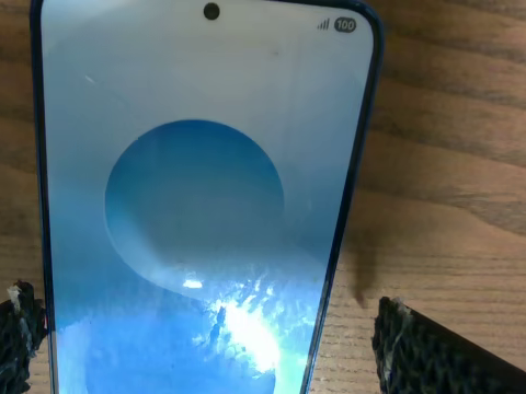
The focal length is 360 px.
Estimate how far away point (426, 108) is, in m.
0.091
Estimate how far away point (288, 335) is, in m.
0.099
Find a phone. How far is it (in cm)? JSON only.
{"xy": [204, 96], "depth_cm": 7.9}
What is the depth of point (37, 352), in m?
0.109
